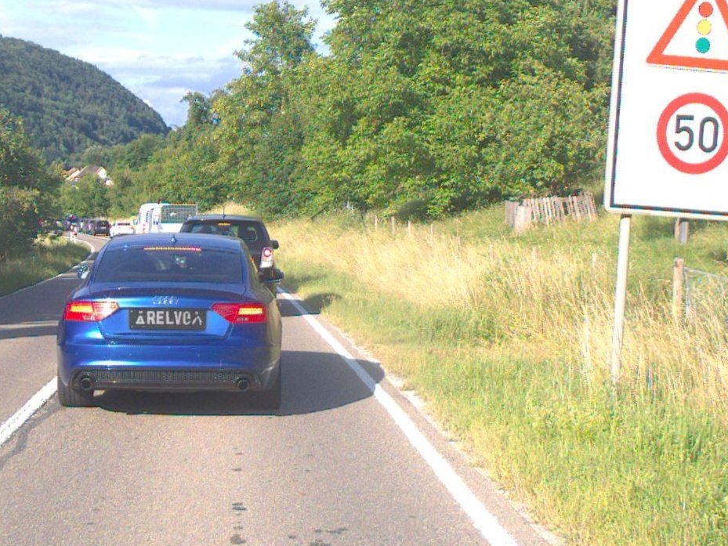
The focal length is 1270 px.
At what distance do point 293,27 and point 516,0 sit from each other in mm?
32243

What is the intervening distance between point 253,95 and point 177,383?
227 feet

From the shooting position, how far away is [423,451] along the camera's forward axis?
8.65 metres

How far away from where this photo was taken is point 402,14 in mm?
45778

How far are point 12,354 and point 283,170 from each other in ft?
188

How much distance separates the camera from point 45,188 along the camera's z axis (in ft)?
152

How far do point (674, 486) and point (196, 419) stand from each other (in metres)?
4.23

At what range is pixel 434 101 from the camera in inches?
1822

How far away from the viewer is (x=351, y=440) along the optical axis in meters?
9.00

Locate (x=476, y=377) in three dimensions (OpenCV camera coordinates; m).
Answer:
(1.02, 0.90, 11.66)

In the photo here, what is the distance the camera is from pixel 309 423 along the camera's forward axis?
974 cm

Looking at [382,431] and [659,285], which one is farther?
[659,285]

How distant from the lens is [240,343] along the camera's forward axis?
951 centimetres

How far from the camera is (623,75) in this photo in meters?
9.48

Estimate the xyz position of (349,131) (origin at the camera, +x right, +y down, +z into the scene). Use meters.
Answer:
(-0.56, -5.21, 48.93)

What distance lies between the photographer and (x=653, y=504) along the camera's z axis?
21.4 ft

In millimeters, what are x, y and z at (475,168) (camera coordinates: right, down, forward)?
(4172, -3770, 48247)

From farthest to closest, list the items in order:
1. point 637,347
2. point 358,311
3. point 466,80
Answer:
point 466,80
point 358,311
point 637,347

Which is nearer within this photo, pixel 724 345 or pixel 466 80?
pixel 724 345

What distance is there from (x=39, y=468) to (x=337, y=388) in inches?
180

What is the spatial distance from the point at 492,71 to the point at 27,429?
3949cm

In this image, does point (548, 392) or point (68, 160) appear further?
point (68, 160)

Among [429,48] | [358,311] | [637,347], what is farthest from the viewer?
[429,48]
